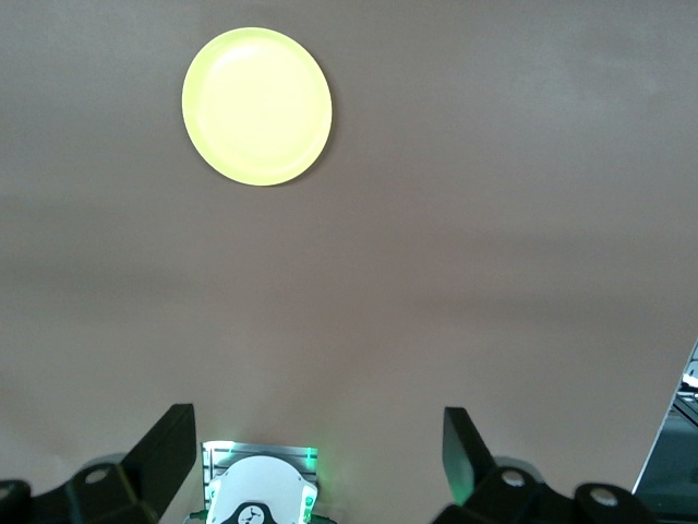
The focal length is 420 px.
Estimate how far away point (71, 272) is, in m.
0.608
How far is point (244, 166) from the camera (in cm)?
55.6
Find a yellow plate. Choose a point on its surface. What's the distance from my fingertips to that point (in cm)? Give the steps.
Where the fingertips would meet: pixel (323, 417), depth ~ 16.4 cm
Yellow plate: pixel (255, 92), depth ~ 52.8 cm
Forward = object depth - fingertip depth = 52.8 - 16.4 = 36.4 cm
Right of the fingertips ~ -11.0 cm
Down from the fingertips ~ -27.5 cm
Total distance = sqrt(forward**2 + right**2 + down**2) = sqrt(36.4**2 + (-11.0)**2 + (-27.5)**2) = 46.9 cm
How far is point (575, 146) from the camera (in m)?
0.557
